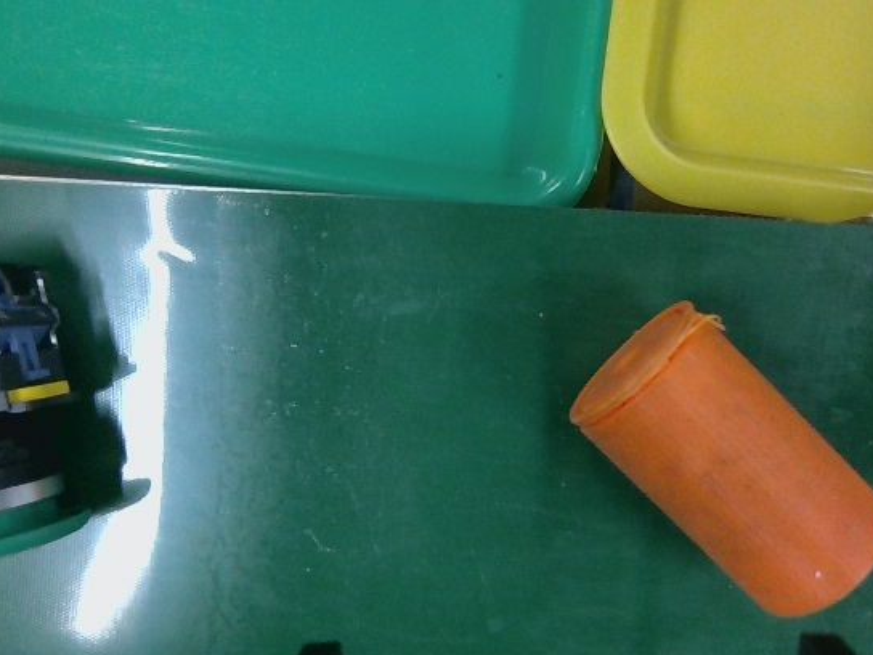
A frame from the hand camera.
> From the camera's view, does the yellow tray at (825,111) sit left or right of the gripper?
right
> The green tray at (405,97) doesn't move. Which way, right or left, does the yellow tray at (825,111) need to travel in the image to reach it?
left
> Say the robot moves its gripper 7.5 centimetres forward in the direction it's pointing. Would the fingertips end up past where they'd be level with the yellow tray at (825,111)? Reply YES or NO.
NO
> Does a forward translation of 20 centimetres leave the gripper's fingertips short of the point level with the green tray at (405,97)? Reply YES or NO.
NO
